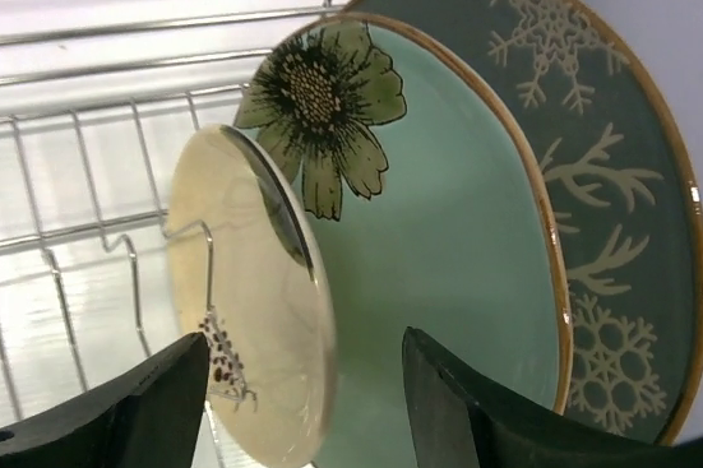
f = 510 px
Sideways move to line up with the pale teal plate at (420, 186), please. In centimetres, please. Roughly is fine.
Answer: right by 4
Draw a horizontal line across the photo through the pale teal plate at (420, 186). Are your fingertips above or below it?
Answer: below
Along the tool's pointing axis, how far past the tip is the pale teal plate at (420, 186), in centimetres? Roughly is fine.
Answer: 6
